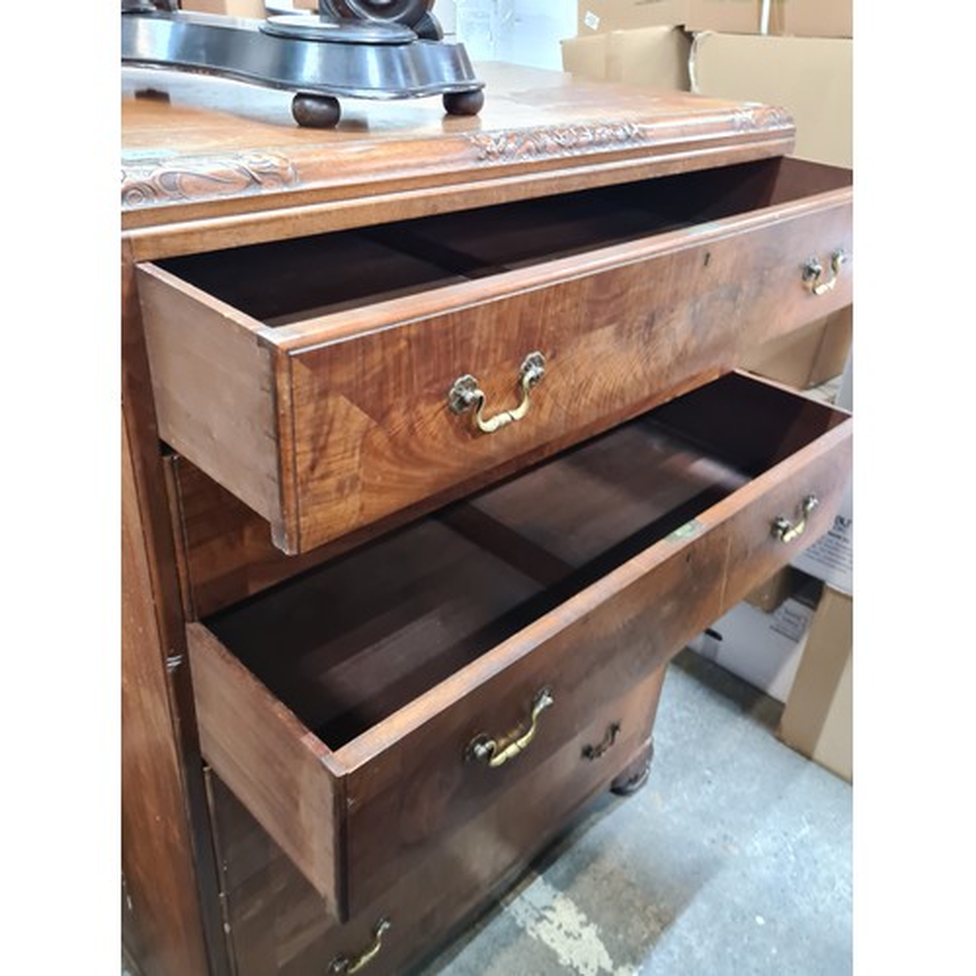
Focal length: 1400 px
The cardboard box at (824, 690) is at a depth of 2.63m.
Out of the spot at pixel (691, 155) and the spot at pixel (518, 410), closest to the camera is the spot at pixel (518, 410).
Judging by eye, the top drawer at (479, 336) is 1.43m from the camera.
